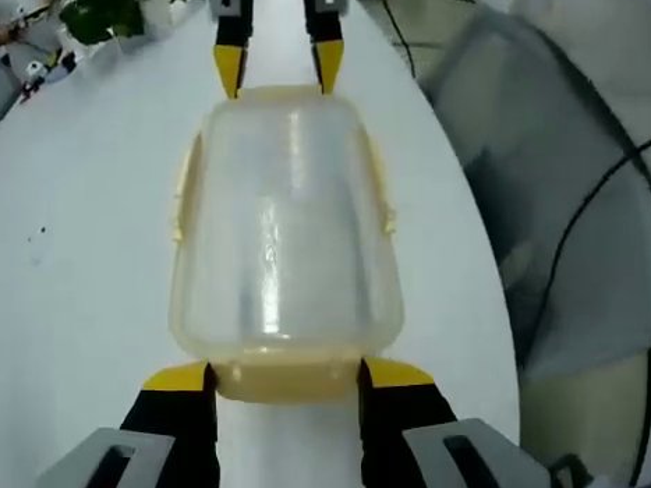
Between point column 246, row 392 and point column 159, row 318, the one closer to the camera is point column 246, row 392.
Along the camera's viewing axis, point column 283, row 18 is 50.3 cm out.
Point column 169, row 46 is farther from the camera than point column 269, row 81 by 7.9 cm.
